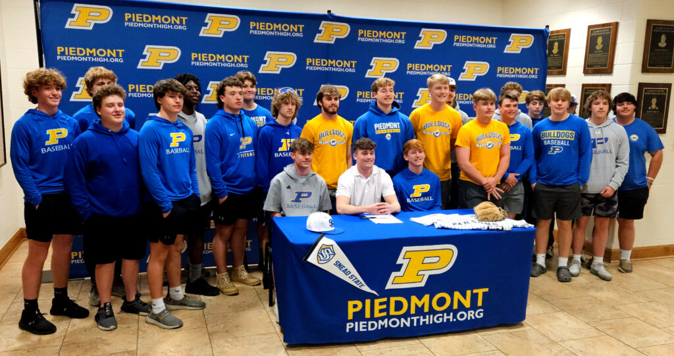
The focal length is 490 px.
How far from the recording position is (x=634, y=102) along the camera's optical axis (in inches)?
175

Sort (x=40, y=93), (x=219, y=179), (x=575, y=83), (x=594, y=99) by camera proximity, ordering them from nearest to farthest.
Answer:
(x=40, y=93), (x=219, y=179), (x=594, y=99), (x=575, y=83)

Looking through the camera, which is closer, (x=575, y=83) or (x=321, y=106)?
(x=321, y=106)

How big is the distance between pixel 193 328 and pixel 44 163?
144 cm

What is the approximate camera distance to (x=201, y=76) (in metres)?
4.21

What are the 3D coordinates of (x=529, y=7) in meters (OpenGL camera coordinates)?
(2.48, 2.19, -6.32)

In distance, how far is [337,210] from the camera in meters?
3.50

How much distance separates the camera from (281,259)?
293 centimetres

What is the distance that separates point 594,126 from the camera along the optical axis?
174 inches

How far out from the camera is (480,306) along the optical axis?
321 centimetres

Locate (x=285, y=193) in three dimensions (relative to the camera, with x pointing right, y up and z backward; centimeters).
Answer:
(-38, -11, -358)

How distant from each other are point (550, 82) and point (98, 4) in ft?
15.7

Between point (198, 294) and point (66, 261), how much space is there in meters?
0.99

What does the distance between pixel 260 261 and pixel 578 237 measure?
2.93 meters

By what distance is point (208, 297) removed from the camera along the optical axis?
3871 mm

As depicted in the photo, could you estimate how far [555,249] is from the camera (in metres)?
5.36

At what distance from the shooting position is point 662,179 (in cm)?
491

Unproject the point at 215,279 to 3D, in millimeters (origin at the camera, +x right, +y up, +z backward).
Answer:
(-1061, -891, -4293)

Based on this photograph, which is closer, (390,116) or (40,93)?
(40,93)

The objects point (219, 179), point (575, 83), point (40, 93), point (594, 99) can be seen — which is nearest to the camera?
point (40, 93)

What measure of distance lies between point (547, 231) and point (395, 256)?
7.14 ft

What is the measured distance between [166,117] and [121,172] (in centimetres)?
46

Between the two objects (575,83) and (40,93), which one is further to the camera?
(575,83)
